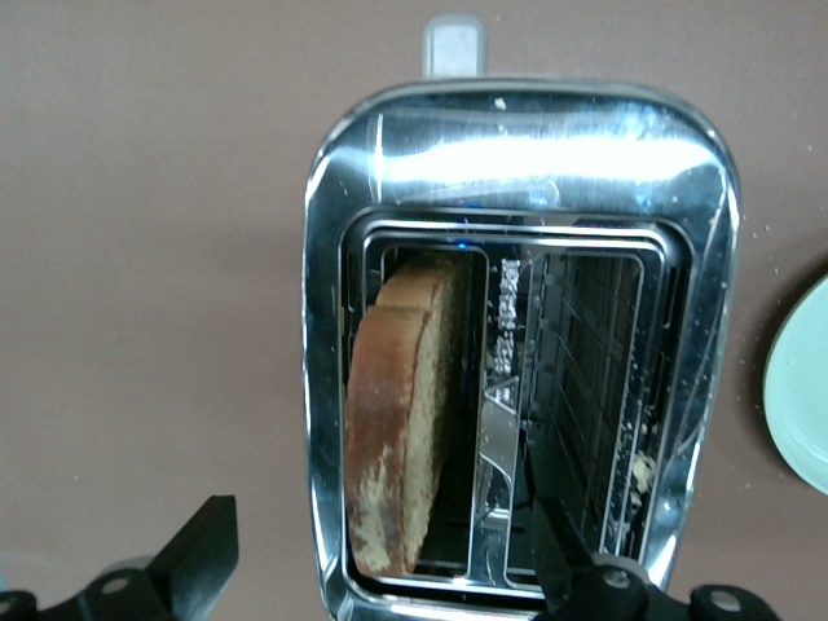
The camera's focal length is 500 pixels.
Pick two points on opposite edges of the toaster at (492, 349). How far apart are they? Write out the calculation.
Real span ≈ 14.9 cm
Endpoints: (303, 349), (721, 349)
Span in pixels = 721 − 303 = 418 px
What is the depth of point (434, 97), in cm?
16.1
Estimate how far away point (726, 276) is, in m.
0.166
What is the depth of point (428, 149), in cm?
16.3
